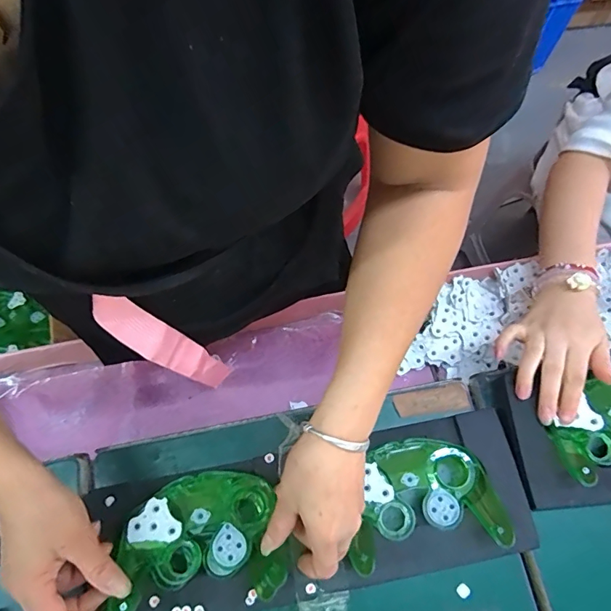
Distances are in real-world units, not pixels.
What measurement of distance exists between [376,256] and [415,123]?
0.101 m

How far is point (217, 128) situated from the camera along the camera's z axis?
17.5 cm

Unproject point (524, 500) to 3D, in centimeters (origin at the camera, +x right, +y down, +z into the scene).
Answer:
(19.9, 17.7, 37.9)

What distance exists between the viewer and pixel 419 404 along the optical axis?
452 millimetres

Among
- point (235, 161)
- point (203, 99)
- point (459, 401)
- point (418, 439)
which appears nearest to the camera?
point (203, 99)

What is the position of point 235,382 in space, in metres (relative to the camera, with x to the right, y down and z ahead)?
(-0.090, 0.102, 0.565)

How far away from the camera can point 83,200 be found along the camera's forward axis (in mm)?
188

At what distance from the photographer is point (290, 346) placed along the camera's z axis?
0.583m

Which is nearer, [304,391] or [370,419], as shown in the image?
[370,419]

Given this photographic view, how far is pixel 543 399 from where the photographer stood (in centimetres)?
40.7

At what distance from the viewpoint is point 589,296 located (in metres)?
0.461

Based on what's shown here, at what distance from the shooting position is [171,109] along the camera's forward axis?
164 mm

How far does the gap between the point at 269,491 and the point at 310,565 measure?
2.86 inches

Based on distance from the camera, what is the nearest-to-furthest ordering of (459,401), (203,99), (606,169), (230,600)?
(203,99) < (230,600) < (459,401) < (606,169)

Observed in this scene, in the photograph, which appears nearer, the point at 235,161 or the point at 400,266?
the point at 235,161

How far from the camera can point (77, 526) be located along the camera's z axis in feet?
1.048

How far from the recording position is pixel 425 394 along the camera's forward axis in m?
0.458

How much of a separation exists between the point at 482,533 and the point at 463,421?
9.9 cm

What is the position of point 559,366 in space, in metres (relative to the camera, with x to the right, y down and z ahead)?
(0.243, 0.060, 0.410)

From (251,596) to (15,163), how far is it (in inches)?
14.25

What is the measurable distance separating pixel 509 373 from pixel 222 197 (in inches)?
13.95

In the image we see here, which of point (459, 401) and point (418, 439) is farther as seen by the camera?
point (459, 401)

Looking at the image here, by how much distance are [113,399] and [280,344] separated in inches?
8.85
